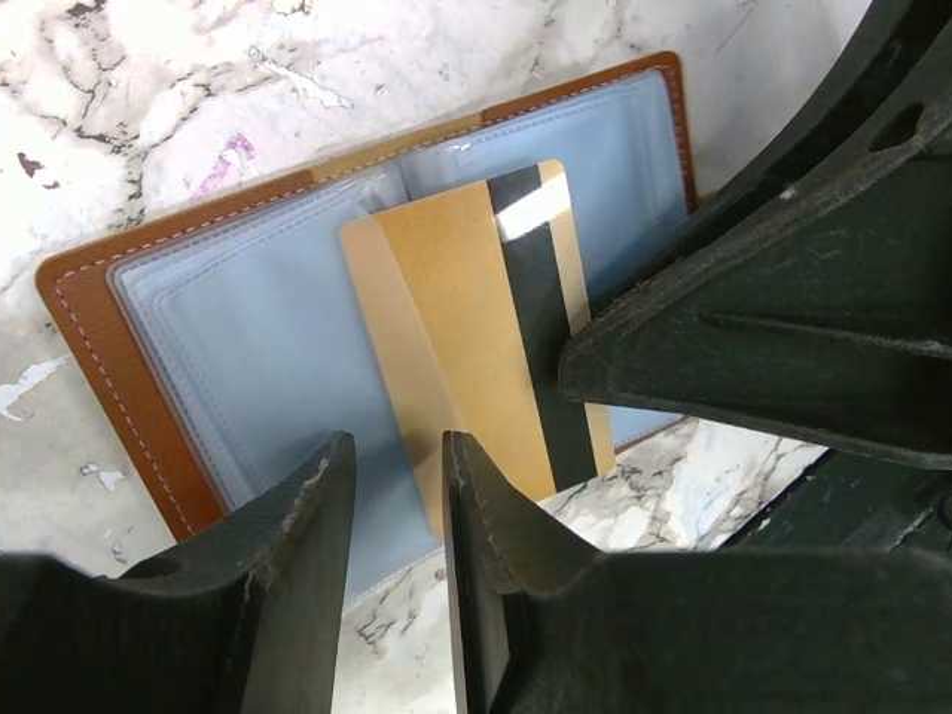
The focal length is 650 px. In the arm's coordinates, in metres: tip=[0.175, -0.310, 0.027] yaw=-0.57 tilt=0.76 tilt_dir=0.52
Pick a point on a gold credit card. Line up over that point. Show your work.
Gold credit card: pixel (464, 327)
Where the gripper would land: (389, 437)
Gap right in the picture ≈ 0.018 m
Gap up in the picture ≈ 0.026 m
Picture right, in the arm's axes = (cos(yaw), sin(yaw)) = (cos(-0.57), sin(-0.57)) = (0.842, -0.540)
Picture up, in the arm's axes = (-sin(yaw), cos(yaw)) = (0.540, 0.842)
Move = gap right × picture right + gap up × picture up = 0.018 × (0.842, -0.540) + 0.026 × (0.540, 0.842) = (0.029, 0.012) m
New position = tip + move = (0.175, -0.310) + (0.029, 0.012) = (0.204, -0.298) m
Distance to move = √(0.029² + 0.012²) = 0.031 m
Lined up before the move (within 0.02 m)? 0.031 ≥ 0.02, so no
